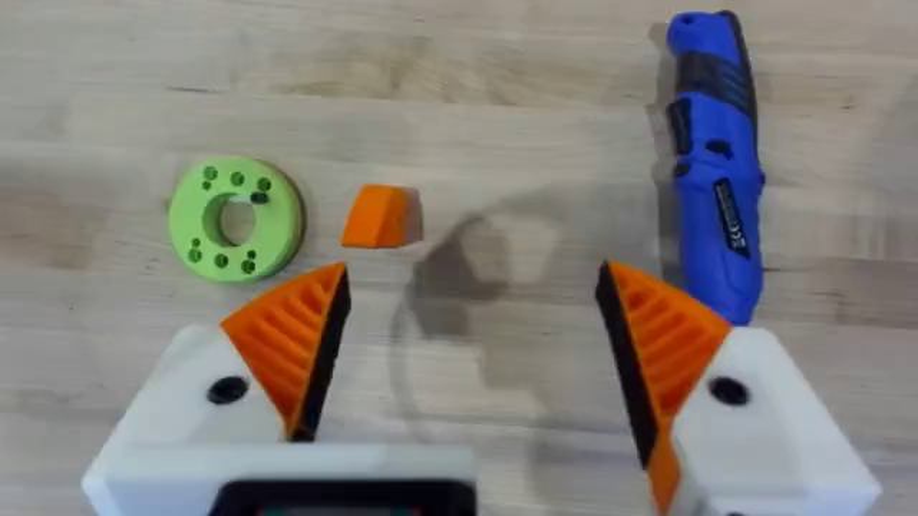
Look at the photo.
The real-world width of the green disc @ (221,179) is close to 9 cm.
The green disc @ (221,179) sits 36 cm from the camera.
